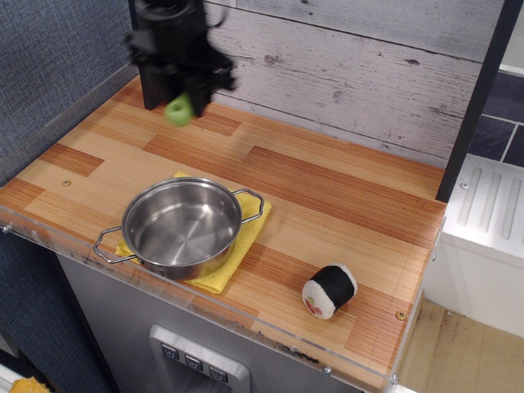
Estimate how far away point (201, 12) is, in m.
0.404
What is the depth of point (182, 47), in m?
0.394
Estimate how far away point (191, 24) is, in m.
0.396
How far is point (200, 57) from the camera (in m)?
0.402
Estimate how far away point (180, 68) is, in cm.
42.3
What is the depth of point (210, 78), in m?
0.414
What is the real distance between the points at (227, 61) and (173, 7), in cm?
5.8
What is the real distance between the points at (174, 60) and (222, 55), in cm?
3.9
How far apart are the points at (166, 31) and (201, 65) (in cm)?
3.7
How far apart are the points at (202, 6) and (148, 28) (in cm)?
4.9
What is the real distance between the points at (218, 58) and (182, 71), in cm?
3.9
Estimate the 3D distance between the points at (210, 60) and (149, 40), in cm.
6.0
